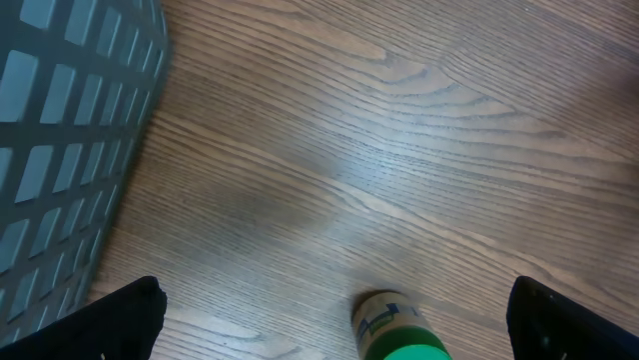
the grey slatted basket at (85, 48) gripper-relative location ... 10.7 cm to the left, then 6.2 cm up, then 8.7 cm forward
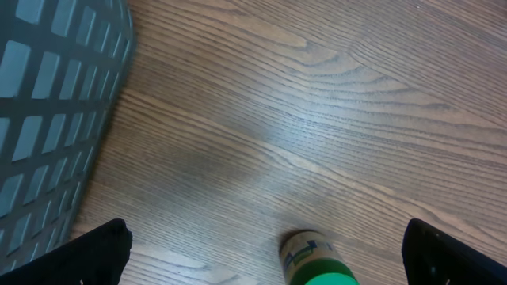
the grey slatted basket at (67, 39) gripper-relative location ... 10.7 cm to the left, then 6.2 cm up, then 8.7 cm forward
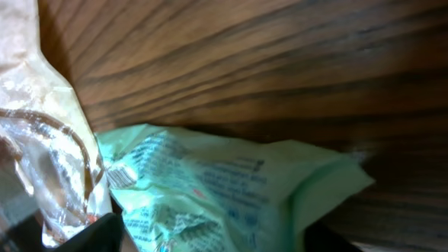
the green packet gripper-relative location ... 0.2 cm to the right, then 1.9 cm up, then 0.6 cm back
